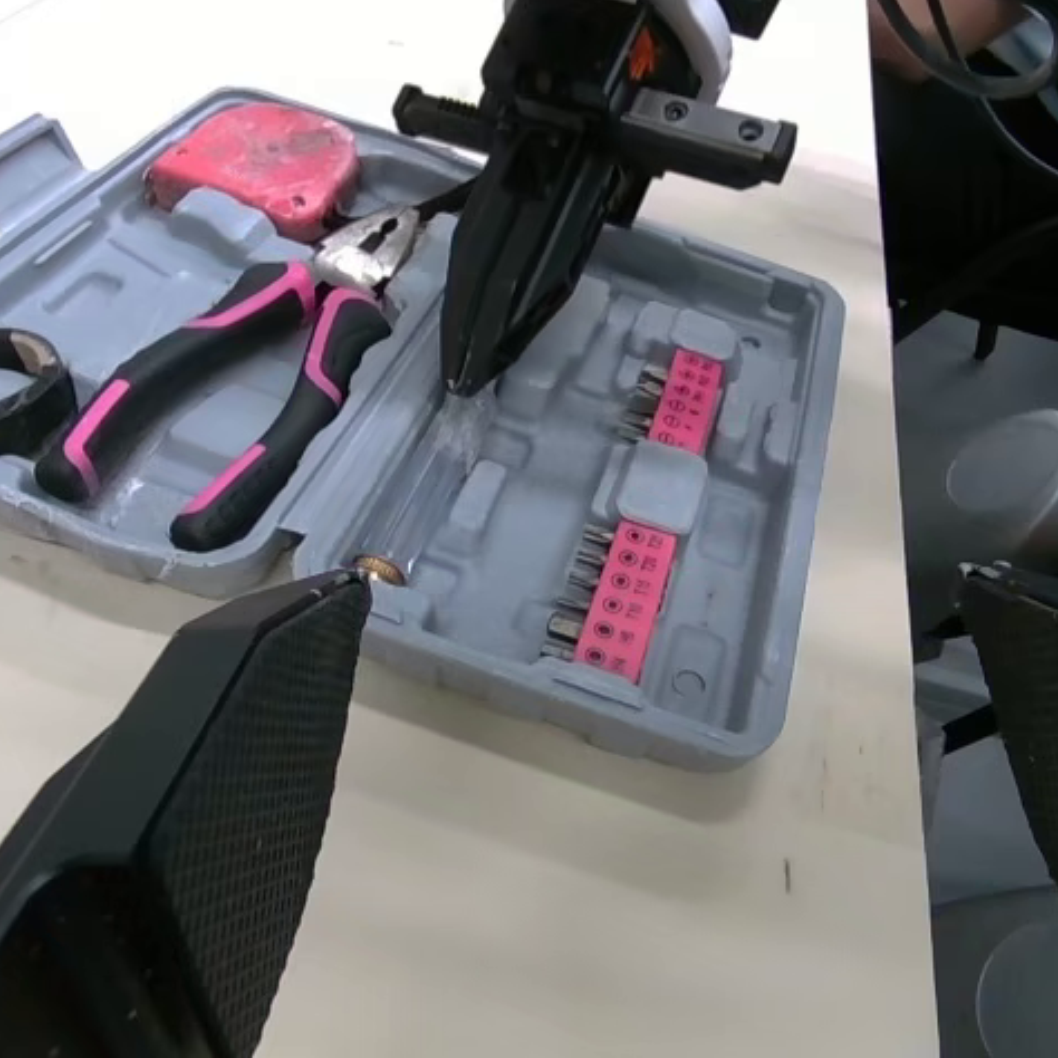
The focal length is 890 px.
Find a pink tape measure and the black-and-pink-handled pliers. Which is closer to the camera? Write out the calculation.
Pink tape measure: pixel (255, 170), depth ≈ 29.4 cm
Black-and-pink-handled pliers: pixel (295, 429), depth ≈ 23.0 cm
Compare the depths: 23.0 < 29.4
Closer: black-and-pink-handled pliers
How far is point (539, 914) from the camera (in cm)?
17.9
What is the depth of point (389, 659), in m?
0.198
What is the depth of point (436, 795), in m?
0.190
